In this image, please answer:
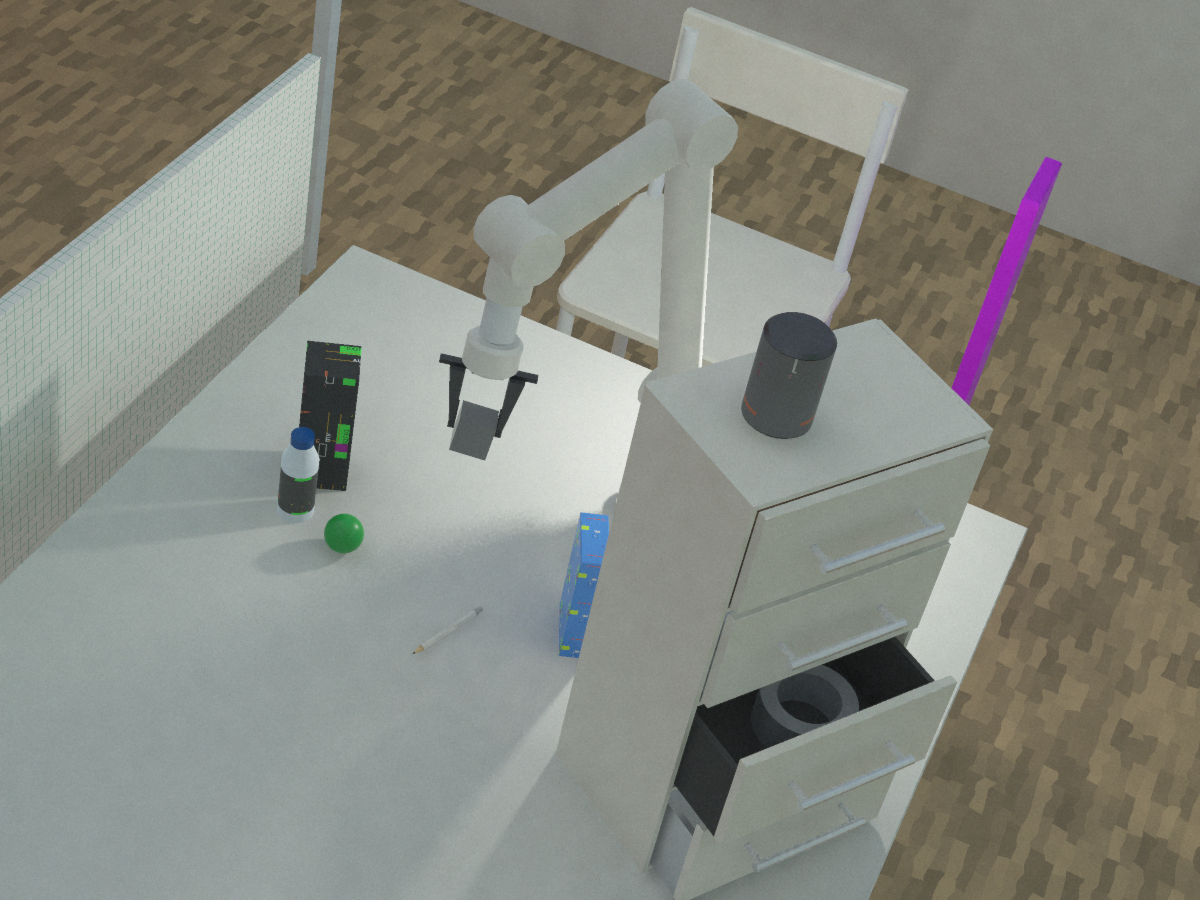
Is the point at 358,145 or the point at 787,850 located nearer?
the point at 787,850

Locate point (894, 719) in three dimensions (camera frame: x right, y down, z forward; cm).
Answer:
(32.2, 29.4, 219.3)

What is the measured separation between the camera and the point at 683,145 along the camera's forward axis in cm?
225.5

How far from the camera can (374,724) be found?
2402 millimetres

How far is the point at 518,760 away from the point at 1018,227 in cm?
139.8

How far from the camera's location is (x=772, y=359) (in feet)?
6.41

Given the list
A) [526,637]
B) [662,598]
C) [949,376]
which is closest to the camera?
[662,598]

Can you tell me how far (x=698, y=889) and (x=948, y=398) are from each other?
2.066 feet

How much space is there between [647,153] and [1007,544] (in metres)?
0.91

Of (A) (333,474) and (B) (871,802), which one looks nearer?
(B) (871,802)

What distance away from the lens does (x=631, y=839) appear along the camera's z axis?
2308 mm

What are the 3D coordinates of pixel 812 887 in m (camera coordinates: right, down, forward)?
(0.247, 0.508, 2.332)

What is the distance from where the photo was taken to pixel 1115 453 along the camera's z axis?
13.810ft

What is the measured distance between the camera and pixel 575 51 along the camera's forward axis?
5.06 m

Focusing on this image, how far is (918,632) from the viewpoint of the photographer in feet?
8.79

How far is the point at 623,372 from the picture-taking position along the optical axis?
2.98 metres

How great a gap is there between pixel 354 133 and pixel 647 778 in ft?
8.81

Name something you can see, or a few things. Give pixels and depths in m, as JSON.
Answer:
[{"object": "box", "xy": [581, 581], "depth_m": 2.447}, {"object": "can", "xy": [788, 375], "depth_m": 1.953}]
